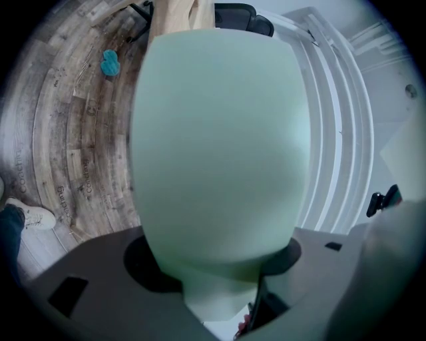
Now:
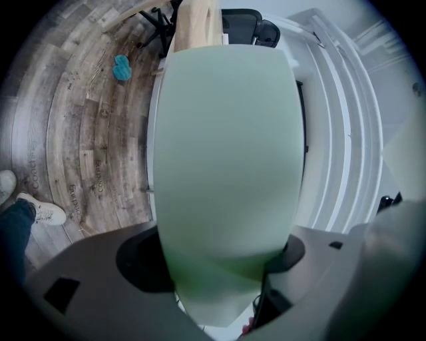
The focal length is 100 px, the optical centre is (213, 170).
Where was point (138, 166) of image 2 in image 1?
[127, 164]
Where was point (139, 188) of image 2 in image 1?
[129, 187]
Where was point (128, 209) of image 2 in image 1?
[118, 209]
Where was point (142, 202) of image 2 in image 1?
[132, 202]
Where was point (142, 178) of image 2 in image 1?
[131, 177]
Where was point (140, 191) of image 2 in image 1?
[129, 190]
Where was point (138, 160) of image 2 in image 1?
[126, 158]
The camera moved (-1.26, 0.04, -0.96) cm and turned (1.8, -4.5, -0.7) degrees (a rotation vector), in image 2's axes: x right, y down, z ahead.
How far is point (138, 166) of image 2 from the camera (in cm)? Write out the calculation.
Same point in image 1: (127, 164)
Lens distortion: too large to triangulate
Depth by eye ≈ 75.7 cm
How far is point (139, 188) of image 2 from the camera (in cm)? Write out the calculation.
Same point in image 1: (129, 187)
Lens distortion: too large to triangulate
Depth by eye ≈ 77.9 cm
